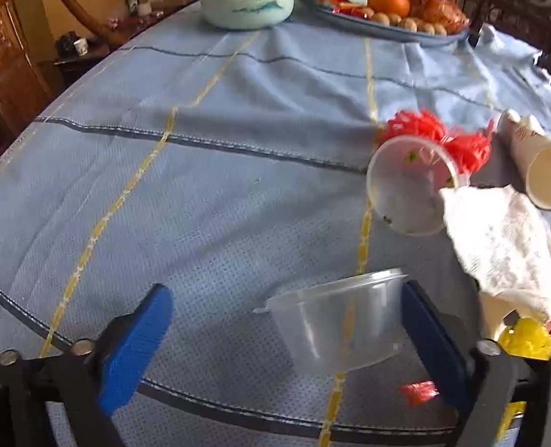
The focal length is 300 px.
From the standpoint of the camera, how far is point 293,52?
295 millimetres

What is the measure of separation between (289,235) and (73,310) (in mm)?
129

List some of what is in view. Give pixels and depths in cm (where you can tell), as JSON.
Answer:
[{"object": "blue tablecloth", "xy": [140, 185], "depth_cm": 18.3}, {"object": "fruit plate", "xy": [387, 20], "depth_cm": 33.7}, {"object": "clear lid", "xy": [412, 189]}, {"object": "crumpled tissue", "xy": [509, 252], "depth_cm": 11.2}, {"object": "pale lidded jar", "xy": [247, 1], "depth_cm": 30.1}, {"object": "tipped paper cup", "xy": [543, 165]}]

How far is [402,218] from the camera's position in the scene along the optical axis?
0.159m

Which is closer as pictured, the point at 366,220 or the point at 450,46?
the point at 366,220

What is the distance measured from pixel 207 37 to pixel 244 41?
0.057 m

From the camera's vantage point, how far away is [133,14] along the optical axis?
159.3 centimetres

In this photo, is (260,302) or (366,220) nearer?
(260,302)

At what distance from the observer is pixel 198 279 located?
147 mm

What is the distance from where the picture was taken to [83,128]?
218 millimetres

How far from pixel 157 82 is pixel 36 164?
144 millimetres

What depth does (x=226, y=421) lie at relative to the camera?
0.106m

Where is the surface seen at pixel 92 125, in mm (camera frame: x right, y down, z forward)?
(-165, -85, 220)

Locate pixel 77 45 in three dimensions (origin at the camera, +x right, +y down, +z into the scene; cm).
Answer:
(-110.3, -94.8, 114.7)

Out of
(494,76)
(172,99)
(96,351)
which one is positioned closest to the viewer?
(96,351)

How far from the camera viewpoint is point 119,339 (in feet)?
0.244

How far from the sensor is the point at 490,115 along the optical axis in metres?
0.242

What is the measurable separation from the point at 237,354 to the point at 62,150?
21.8 centimetres
